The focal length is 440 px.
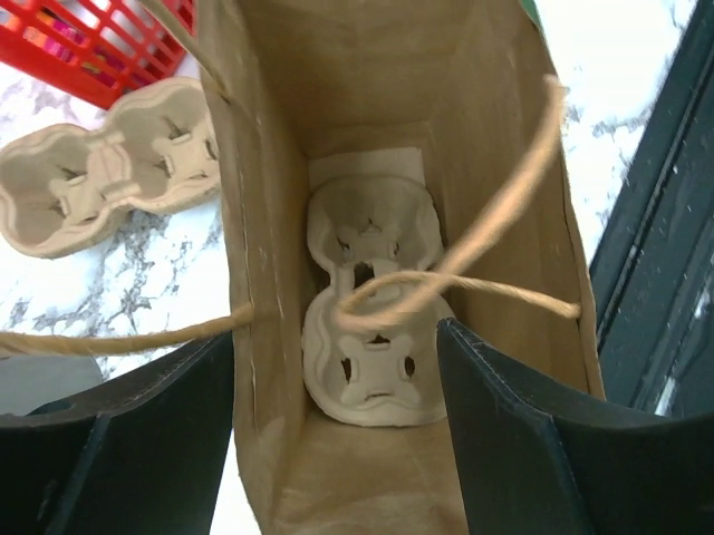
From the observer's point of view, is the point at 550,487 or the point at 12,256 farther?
the point at 12,256

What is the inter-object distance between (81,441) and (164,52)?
417mm

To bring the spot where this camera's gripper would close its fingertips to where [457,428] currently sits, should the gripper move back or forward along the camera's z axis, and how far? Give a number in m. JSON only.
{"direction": "back", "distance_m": 0.027}

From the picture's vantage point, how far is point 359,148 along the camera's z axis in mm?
340

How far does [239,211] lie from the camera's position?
145 mm

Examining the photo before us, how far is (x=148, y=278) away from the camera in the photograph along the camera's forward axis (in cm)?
41.9

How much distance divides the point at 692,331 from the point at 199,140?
0.47 m

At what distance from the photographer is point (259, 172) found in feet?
0.60

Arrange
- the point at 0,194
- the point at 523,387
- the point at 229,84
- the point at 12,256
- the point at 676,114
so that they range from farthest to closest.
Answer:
the point at 12,256 > the point at 676,114 > the point at 0,194 > the point at 229,84 > the point at 523,387

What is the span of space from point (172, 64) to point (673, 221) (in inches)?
19.05

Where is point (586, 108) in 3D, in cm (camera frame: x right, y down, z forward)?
(20.9, -15.1, 39.9)

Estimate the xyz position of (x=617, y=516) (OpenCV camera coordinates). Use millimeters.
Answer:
(32, 30, 53)

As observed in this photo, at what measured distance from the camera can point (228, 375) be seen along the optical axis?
0.13 m

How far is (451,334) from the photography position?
5.11 inches

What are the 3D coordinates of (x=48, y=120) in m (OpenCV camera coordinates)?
(-0.313, -0.153, 0.434)

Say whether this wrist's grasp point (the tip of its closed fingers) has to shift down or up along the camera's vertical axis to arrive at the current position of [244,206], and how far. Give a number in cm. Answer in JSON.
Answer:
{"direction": "up", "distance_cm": 4.2}

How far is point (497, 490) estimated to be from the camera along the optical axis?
0.289 ft

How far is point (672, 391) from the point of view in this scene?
14.98 inches

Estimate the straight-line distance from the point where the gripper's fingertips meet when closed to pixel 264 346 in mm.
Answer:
37

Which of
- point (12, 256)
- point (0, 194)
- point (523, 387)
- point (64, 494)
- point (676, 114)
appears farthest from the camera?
point (12, 256)

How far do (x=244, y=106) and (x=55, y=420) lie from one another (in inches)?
5.32

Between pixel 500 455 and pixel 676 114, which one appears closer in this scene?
pixel 500 455

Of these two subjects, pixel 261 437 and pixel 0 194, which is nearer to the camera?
pixel 261 437

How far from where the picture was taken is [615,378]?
15.26 inches

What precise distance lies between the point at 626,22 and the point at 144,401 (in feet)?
1.64

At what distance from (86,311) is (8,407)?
0.12 metres

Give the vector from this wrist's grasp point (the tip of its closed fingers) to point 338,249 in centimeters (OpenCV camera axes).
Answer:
(-1.1, -3.7, 19.6)
